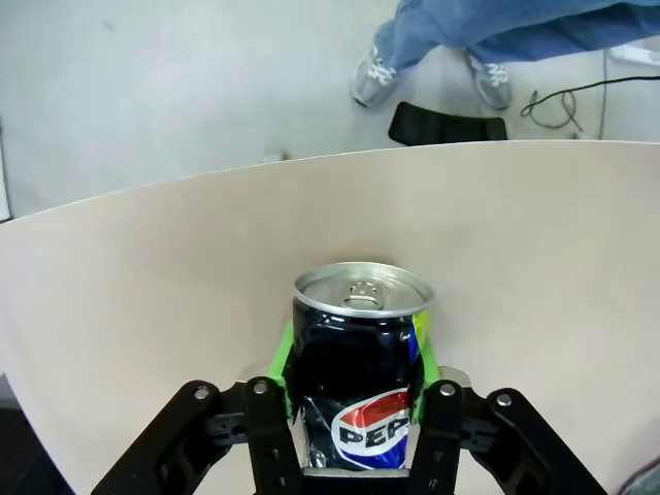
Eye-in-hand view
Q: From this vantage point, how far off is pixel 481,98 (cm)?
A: About 88.0 centimeters.
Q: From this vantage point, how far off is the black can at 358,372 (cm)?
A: About 12.1 centimeters.
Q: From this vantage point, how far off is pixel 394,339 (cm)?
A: About 12.1 centimeters.
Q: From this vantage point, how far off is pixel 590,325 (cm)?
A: About 17.1 centimeters.
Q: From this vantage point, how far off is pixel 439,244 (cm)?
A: About 15.6 centimeters.
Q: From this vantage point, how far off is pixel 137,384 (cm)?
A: About 17.3 centimeters.
